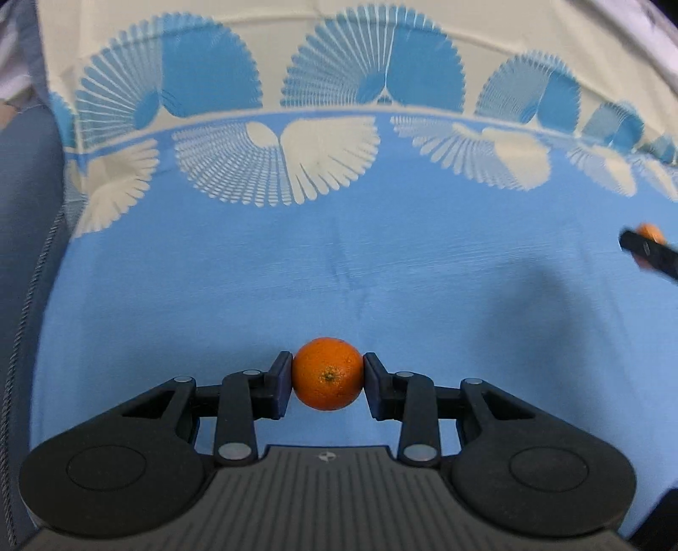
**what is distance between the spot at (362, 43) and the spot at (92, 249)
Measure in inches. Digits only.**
17.2

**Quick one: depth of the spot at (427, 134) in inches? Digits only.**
15.8

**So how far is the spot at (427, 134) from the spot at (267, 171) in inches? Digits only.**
9.2

